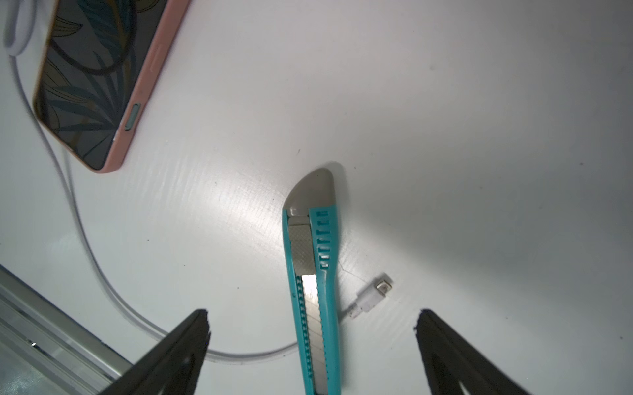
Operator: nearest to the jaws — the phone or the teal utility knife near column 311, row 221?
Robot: teal utility knife
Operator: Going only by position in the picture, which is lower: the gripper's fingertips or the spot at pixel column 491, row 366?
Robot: the spot at pixel column 491, row 366
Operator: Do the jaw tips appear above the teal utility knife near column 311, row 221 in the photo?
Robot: no
